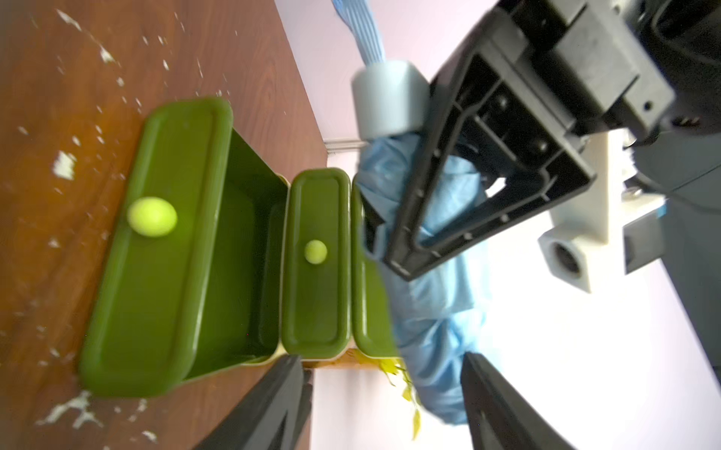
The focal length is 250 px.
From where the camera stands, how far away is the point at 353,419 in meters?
0.587

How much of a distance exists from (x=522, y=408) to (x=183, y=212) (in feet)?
0.696

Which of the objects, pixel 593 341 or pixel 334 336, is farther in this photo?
pixel 593 341

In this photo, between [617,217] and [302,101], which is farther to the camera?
[302,101]

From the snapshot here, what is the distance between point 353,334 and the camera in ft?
0.878

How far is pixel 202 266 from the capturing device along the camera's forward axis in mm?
165

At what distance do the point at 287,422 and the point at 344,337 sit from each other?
184 millimetres

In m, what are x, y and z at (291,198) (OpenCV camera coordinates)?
(-0.097, -0.033, 0.312)

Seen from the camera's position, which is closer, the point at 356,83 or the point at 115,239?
the point at 356,83

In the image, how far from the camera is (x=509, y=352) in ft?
2.015

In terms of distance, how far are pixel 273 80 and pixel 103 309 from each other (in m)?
0.459

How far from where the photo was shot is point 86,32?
179 mm

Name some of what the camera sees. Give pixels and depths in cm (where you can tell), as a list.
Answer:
- bottom drawer (164, 249): 17.1 cm
- umbrella (436, 331)
- grey handle cap (390, 101)

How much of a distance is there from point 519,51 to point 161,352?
0.756ft

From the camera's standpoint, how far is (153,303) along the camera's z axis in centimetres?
16.1

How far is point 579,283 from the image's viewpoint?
0.141 metres

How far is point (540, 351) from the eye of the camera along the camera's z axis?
1.989 feet

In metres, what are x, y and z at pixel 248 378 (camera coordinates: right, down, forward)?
(-0.169, 0.198, 0.351)
